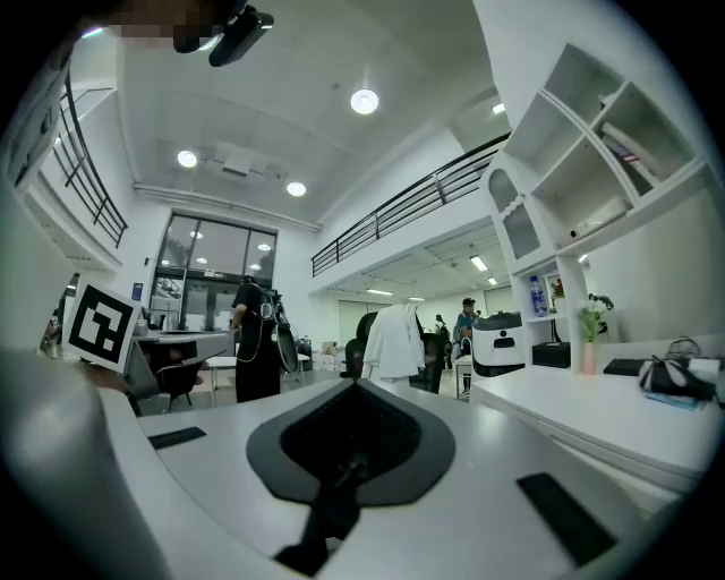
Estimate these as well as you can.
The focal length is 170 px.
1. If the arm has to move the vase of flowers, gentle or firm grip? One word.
Gentle
2. Given the surface at (x=303, y=142) and the white garment at (x=397, y=341), return the one farther from the camera.
the surface at (x=303, y=142)
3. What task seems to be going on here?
It's not clear; the gripper is over a mostly bare table in an office, and nothing is obviously being worked on.
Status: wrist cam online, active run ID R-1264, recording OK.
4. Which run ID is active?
Run R-1264
5. I need the actual distance from the surface at (x=369, y=212) to the white garment at (x=397, y=341), not the on-screen one. I need it in m.
3.73 metres
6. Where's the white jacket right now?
It's draped over the back of a black office chair.
7. Need depth of the surface at (x=218, y=240) from the camera. I need it in m.
3.60 metres
